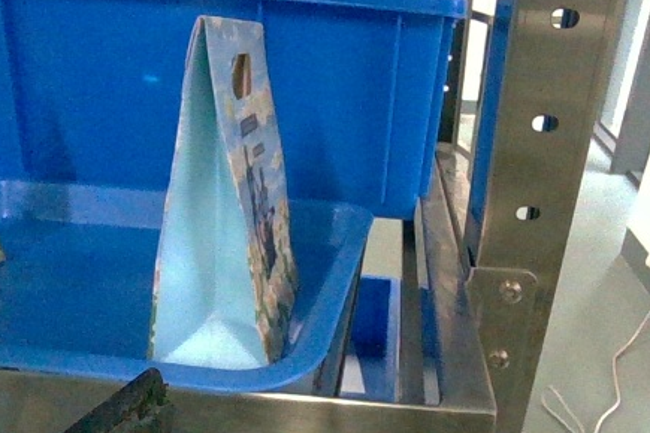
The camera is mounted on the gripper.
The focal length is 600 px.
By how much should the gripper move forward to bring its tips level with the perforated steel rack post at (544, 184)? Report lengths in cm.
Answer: 21.0 cm
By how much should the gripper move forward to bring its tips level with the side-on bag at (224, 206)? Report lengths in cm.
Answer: 15.6 cm
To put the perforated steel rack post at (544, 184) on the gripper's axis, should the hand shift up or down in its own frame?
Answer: down
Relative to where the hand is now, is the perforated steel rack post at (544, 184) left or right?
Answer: right
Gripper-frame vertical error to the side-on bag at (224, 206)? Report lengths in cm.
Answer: down 4.1 cm
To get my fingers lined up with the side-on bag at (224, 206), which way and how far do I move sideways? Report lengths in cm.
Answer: left 7.2 cm
